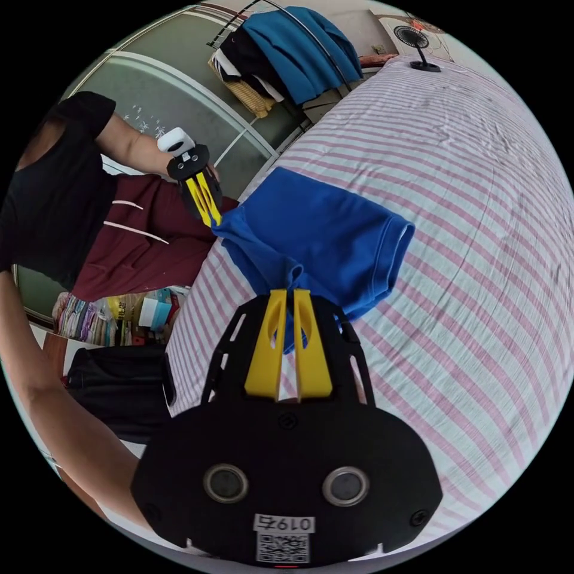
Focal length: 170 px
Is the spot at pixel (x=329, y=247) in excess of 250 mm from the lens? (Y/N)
Y

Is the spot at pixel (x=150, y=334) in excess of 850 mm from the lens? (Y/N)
Y

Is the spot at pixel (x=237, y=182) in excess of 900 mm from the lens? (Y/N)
Y

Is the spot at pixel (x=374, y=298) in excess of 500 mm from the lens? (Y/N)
N

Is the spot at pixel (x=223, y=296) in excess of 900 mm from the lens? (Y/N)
N

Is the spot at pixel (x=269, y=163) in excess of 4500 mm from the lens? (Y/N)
N

